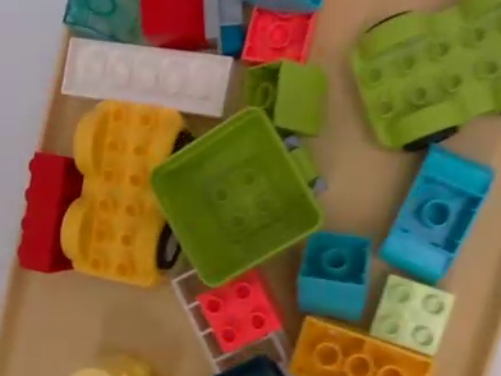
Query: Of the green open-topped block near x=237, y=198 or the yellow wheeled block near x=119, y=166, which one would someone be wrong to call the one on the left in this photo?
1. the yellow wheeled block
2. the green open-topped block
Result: 2.
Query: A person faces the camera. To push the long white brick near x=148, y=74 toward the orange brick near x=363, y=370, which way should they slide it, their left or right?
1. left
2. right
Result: 1.
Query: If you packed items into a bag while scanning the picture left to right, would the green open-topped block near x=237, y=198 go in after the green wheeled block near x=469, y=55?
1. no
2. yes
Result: 1.
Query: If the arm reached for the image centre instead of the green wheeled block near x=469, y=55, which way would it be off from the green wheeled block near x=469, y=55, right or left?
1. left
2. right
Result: 1.
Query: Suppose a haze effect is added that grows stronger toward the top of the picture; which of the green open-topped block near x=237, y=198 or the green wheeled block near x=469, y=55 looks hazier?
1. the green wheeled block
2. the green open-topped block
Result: 1.
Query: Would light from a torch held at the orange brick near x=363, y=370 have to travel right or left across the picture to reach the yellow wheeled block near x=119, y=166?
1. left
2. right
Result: 1.
